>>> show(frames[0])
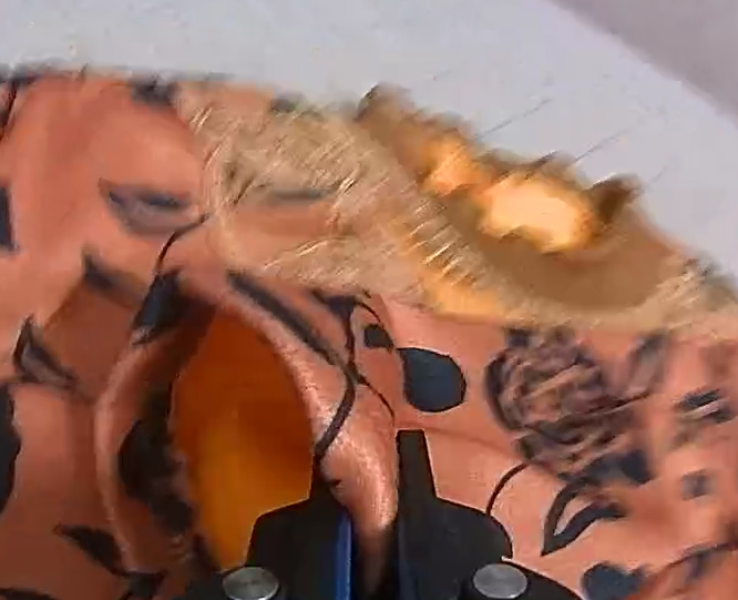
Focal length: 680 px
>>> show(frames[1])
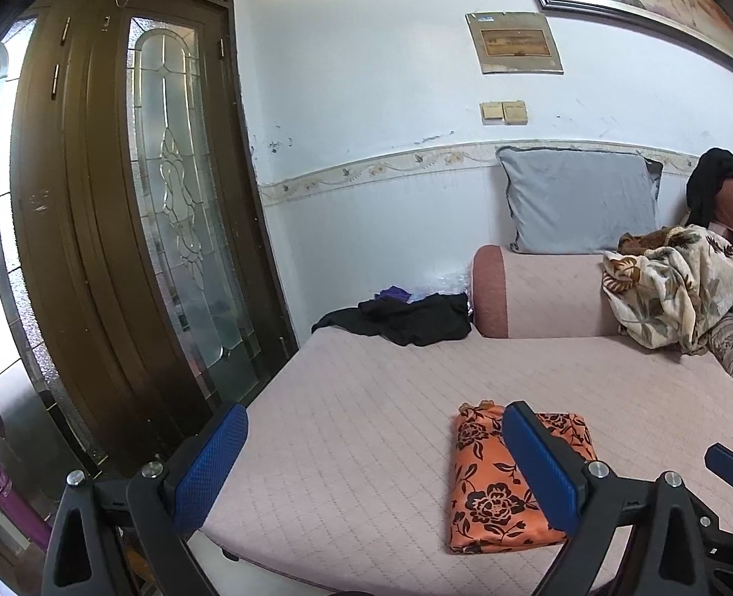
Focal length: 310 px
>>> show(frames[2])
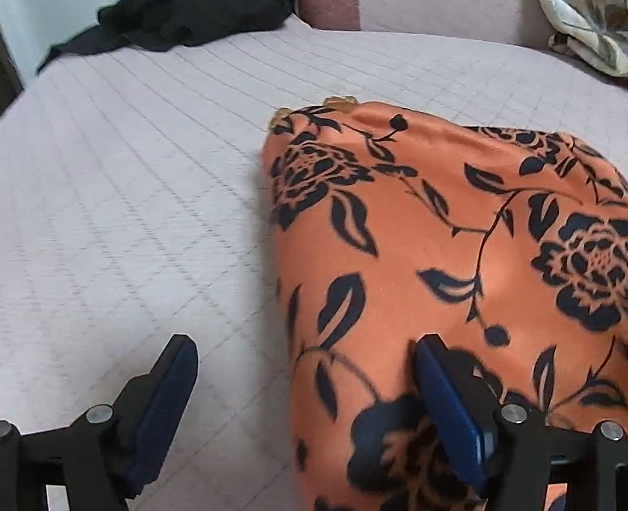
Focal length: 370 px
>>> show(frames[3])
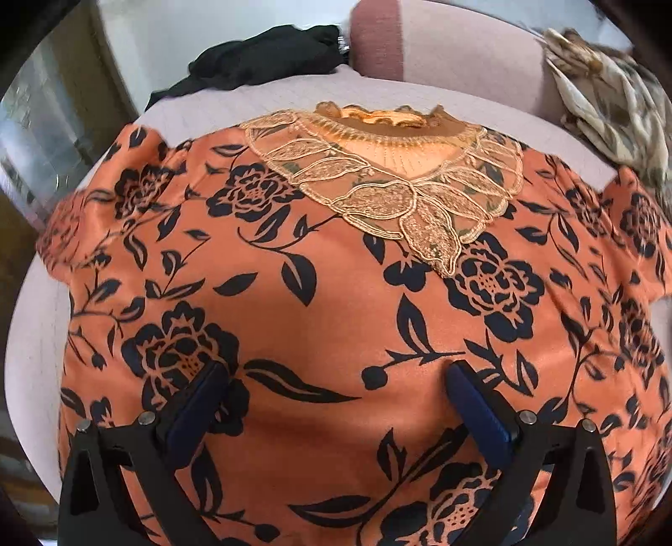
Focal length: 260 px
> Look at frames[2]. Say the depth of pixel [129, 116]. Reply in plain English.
Somewhere near 357 millimetres.
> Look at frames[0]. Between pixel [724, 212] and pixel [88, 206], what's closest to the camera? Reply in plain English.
Closer: pixel [88, 206]
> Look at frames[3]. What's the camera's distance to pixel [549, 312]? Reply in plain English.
It's 108 millimetres away.
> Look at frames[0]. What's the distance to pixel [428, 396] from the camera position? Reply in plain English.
Pixel [428, 396] sits about 195 millimetres away.
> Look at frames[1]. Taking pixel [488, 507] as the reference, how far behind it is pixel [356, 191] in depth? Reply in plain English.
It's 858 millimetres farther away.
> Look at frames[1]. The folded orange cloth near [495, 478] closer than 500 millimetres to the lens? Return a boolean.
true
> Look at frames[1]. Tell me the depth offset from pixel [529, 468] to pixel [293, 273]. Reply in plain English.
Approximately 1298 millimetres.
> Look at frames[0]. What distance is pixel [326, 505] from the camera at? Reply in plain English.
Approximately 97 millimetres.
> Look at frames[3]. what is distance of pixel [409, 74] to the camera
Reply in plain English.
The depth is 343 millimetres.
